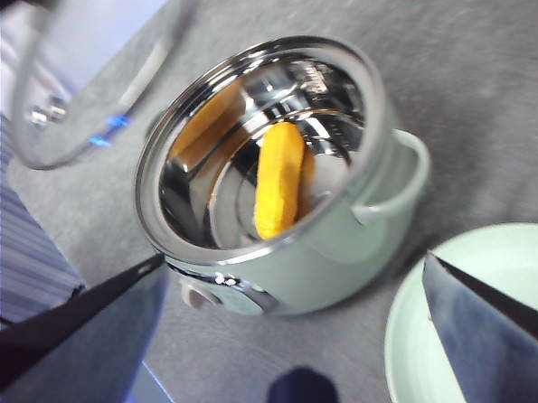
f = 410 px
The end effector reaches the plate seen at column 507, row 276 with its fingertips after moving 17 cm right, 11 cm down and 16 cm forward.
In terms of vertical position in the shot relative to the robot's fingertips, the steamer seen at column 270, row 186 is further up.
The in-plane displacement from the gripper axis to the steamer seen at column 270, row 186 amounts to 2 cm left and 6 cm down.
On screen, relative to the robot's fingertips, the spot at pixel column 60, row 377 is lower.
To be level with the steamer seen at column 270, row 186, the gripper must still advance 23 cm.
